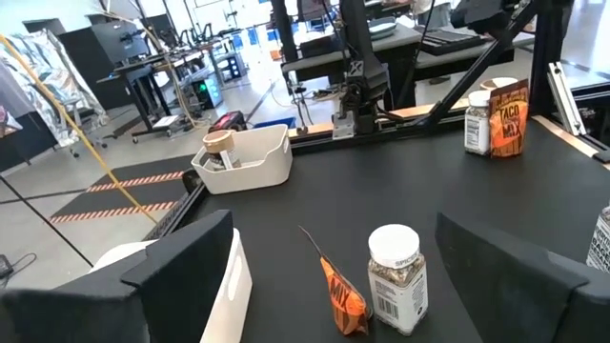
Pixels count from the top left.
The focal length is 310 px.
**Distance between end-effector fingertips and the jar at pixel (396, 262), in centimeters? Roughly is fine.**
approximately 18 cm

